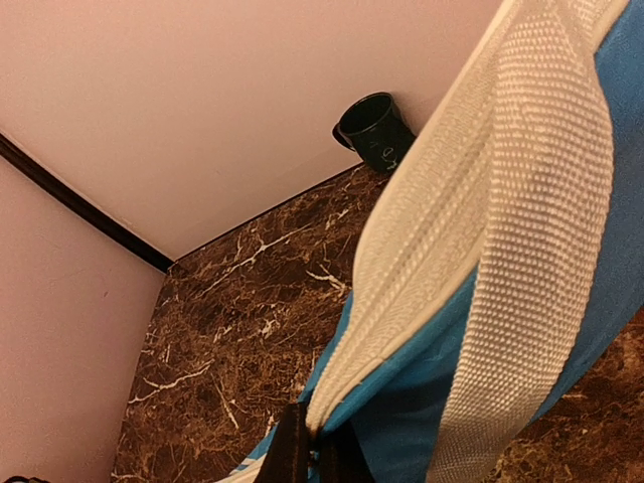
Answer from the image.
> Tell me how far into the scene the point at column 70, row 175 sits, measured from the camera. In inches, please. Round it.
25in
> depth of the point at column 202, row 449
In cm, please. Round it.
40cm
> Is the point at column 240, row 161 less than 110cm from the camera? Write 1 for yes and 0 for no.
1
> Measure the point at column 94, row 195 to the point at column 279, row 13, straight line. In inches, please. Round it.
23in
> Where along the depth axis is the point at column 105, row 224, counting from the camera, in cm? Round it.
73cm
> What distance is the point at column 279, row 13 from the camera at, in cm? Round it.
39cm
